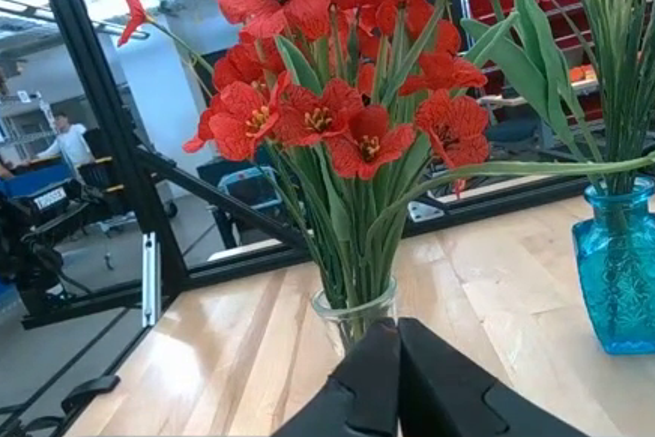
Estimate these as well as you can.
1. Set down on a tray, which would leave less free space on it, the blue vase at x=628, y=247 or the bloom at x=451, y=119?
the blue vase
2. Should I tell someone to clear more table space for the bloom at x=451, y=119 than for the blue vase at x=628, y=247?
no
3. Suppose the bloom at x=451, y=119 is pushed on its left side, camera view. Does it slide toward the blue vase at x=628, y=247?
yes
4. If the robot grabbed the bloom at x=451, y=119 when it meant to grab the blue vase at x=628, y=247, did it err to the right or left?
left
